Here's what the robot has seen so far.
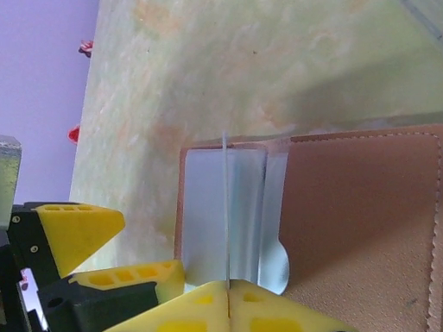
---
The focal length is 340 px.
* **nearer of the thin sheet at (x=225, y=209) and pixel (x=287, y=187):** pixel (x=287, y=187)
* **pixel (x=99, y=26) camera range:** 578 mm
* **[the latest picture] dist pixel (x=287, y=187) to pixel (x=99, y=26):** 560 mm
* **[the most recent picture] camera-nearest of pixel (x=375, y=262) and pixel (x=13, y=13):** pixel (x=375, y=262)
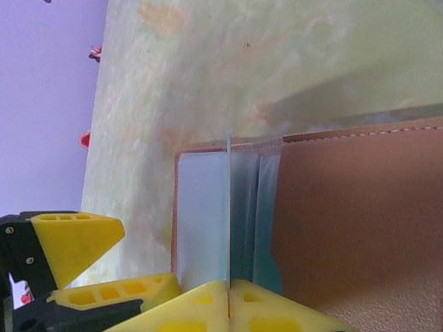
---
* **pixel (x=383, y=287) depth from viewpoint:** 81 mm
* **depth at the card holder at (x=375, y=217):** 84 mm
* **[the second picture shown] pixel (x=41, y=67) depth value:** 618 mm
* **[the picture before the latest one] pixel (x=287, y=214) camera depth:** 137 mm
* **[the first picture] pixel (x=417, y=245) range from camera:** 93 mm
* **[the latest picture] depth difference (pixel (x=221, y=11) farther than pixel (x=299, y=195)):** 89 mm
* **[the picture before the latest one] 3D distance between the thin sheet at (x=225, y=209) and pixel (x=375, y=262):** 76 mm
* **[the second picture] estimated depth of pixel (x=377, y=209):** 84 mm
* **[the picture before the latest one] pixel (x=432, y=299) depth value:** 88 mm
